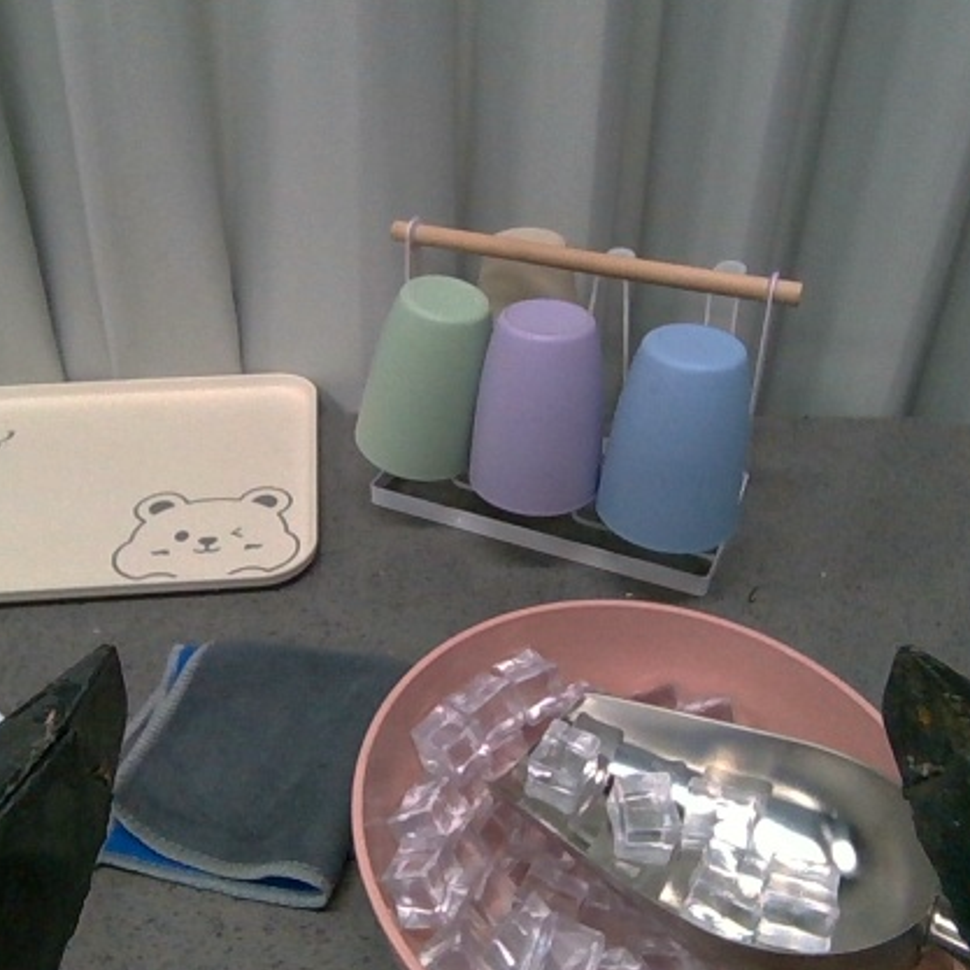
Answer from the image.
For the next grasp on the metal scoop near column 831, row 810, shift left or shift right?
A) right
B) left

A) right

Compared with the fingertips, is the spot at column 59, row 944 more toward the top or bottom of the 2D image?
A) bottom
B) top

A) bottom

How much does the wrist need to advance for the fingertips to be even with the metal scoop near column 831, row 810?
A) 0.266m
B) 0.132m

B) 0.132m

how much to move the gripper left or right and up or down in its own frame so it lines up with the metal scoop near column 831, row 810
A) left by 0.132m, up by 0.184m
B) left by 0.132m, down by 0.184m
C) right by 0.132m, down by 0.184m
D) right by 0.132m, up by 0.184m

C) right by 0.132m, down by 0.184m

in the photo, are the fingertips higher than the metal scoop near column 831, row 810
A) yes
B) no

A) yes

